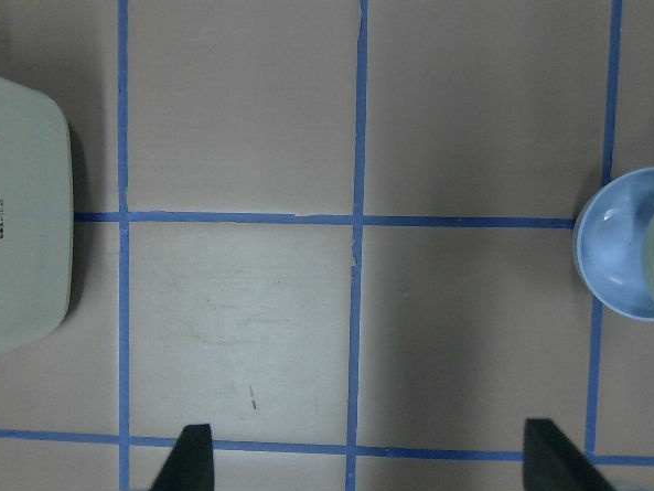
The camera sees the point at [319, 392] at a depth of 524 millimetres.
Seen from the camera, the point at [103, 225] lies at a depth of 524 millimetres.
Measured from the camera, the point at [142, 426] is 535 millimetres away.
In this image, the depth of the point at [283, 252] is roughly 517 millimetres.
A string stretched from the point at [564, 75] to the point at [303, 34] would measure 254 millimetres.
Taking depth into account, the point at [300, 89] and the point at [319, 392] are 305 millimetres apart.
